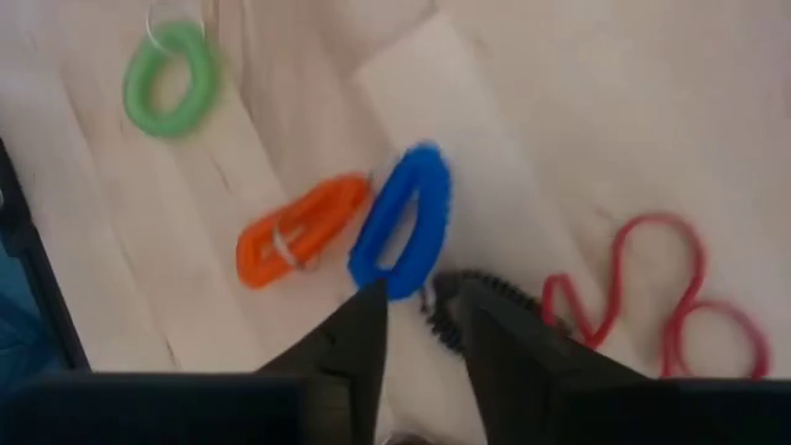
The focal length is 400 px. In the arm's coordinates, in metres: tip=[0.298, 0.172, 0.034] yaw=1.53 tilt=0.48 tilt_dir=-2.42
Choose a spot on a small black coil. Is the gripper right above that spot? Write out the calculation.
Small black coil: pixel (445, 326)
Where the gripper would land: (460, 273)
Gap right in the image ≈ -0.005 m
Gap up in the image ≈ -0.020 m
Image right, in the arm's axes = (cos(yaw), sin(yaw)) = (cos(1.53), sin(1.53)) = (0.041, 0.999)
Image up, in the arm's axes = (-sin(yaw), cos(yaw)) = (-0.999, 0.041)
Move = gap right × image right + gap up × image up = -0.005 × (0.041, 0.999) + (-0.020) × (-0.999, 0.041) = (0.020, -0.006) m
Goal = tip + move = (0.298, 0.172) + (0.020, -0.006) = (0.318, 0.166) m
Length of the move = √(0.020² + (-0.006)²) = 0.021 m
Lined up (within 0.02 m)? 0.021 ≥ 0.02, so no
